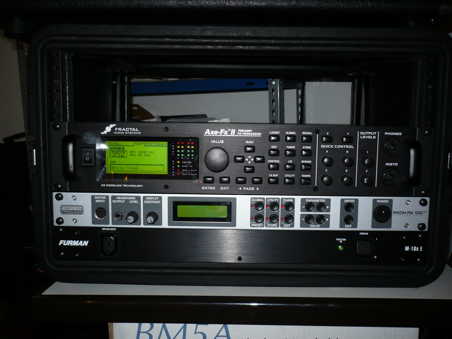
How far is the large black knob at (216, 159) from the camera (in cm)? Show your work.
Endpoints: (216, 147), (216, 172)
Physical size ≈ 3.1 cm
Apparent size = 172 - 147 = 25 px
Focal length ≈ 460 px
Distance = focal length · physical size / apparent size = 460 · 3.1 / 25 = 57.0 cm
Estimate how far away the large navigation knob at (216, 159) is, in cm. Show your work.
Endpoints: (216, 147), (216, 172)
Physical size ≈ 3.2 cm
Apparent size = 172 - 147 = 25 px
Distance = focal length · physical size / apparent size = 460 · 3.2 / 25 = 58.9 cm
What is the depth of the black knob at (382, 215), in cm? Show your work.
Endpoints: (372, 214), (391, 214)
Physical size ≈ 2.3 cm
Apparent size = 391 - 372 = 19 px
Distance = focal length · physical size / apparent size = 460 · 2.3 / 19 = 55.7 cm
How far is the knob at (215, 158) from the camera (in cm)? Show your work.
Endpoints: (216, 147), (216, 172)
Physical size ≈ 3.2 cm
Apparent size = 172 - 147 = 25 px
Distance = focal length · physical size / apparent size = 460 · 3.2 / 25 = 58.9 cm
